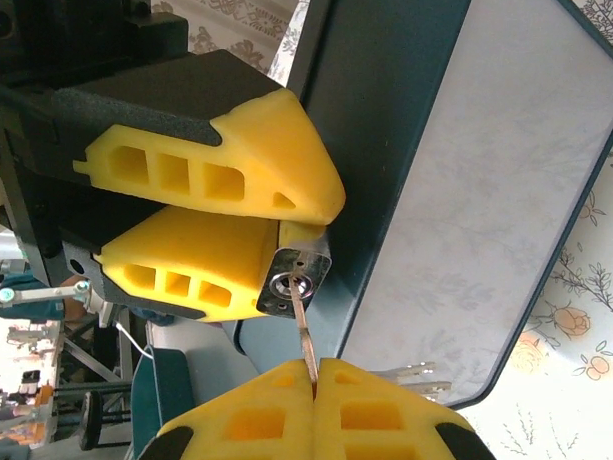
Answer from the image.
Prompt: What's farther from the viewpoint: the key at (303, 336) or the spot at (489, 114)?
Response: The spot at (489, 114).

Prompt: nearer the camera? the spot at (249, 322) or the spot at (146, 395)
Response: The spot at (249, 322).

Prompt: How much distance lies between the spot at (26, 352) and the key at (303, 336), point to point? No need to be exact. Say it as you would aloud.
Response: Four hundred fourteen centimetres.

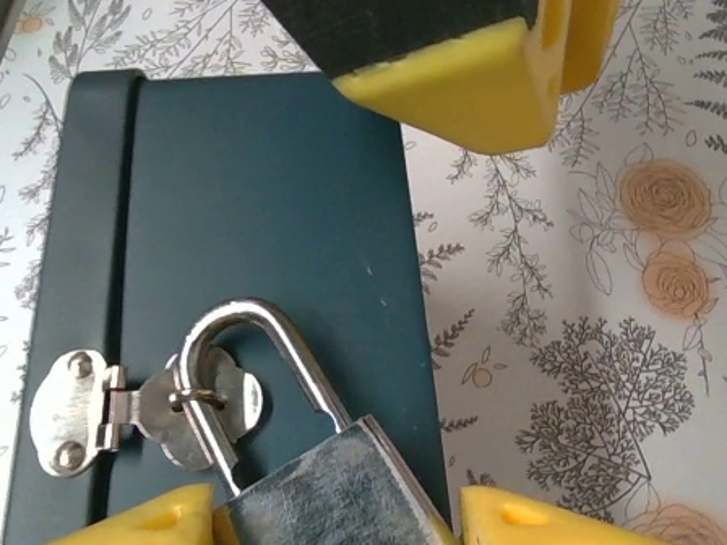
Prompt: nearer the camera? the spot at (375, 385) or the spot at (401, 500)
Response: The spot at (401, 500).

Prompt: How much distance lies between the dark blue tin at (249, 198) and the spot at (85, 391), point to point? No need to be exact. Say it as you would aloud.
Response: Five centimetres.

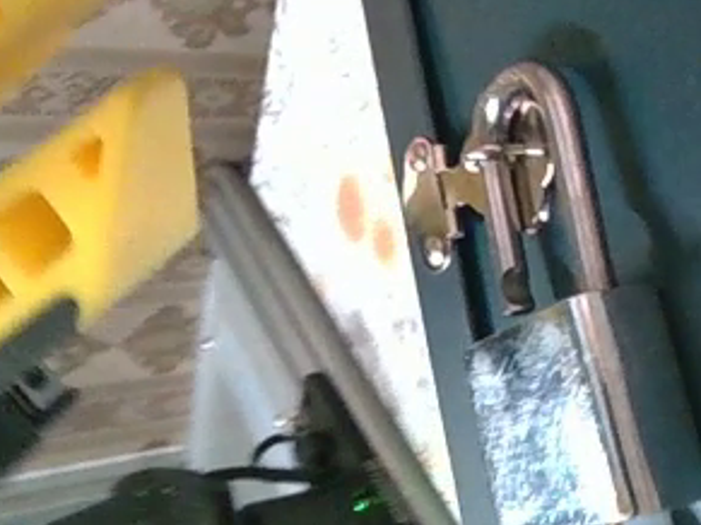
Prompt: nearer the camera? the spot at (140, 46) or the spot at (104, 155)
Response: The spot at (104, 155).

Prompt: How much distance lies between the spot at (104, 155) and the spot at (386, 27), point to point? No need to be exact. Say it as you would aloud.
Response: Five centimetres.

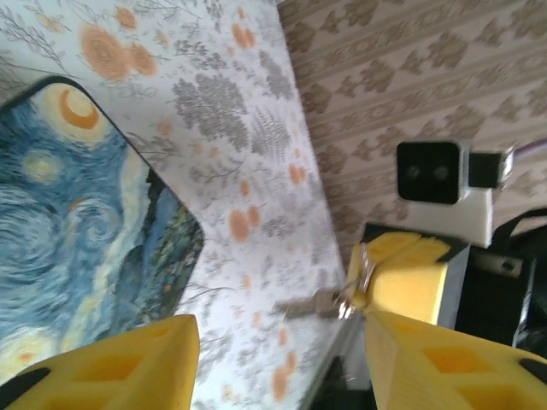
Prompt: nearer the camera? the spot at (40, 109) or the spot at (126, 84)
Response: The spot at (40, 109).

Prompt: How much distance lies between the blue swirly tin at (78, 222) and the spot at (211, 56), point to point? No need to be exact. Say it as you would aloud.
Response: Thirty-four centimetres.

